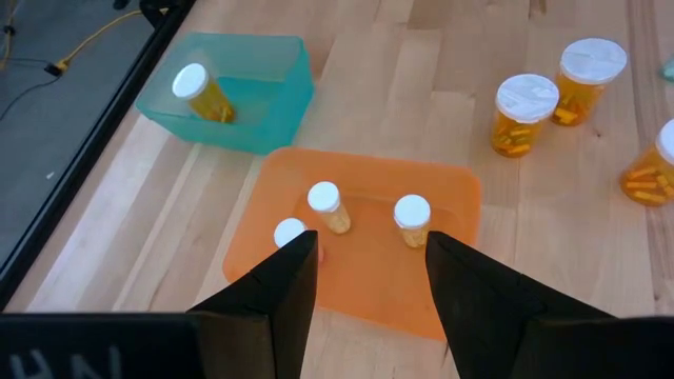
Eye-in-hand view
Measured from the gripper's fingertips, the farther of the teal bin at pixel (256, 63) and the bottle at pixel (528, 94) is the teal bin.
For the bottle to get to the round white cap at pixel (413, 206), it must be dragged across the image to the left.
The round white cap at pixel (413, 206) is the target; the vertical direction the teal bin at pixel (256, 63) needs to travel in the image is down.
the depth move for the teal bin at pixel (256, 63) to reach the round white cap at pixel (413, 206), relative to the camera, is closer
